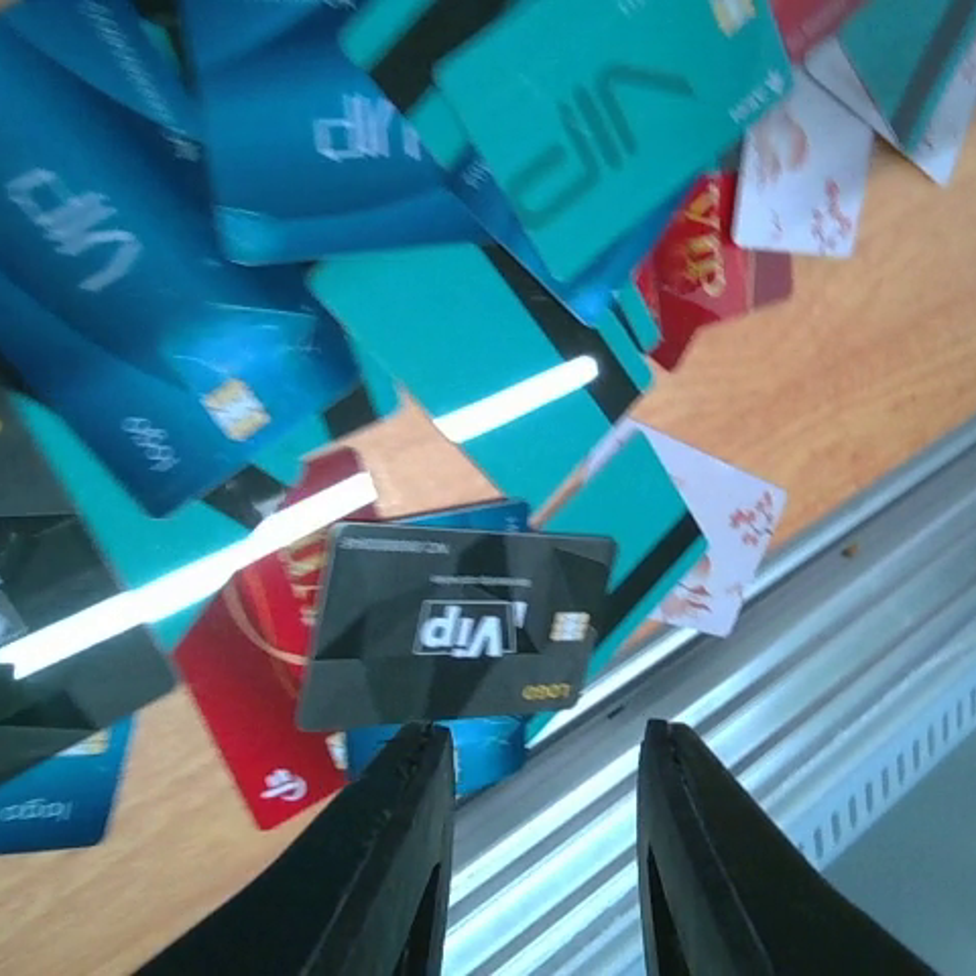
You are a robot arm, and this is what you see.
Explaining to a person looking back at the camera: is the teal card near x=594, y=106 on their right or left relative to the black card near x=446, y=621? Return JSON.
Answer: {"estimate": "left"}
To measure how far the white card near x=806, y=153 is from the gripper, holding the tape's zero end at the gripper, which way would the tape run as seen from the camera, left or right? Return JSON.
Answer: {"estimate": "right"}
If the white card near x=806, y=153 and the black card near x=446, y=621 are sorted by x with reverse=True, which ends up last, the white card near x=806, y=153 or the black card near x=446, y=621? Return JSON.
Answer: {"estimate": "the black card"}
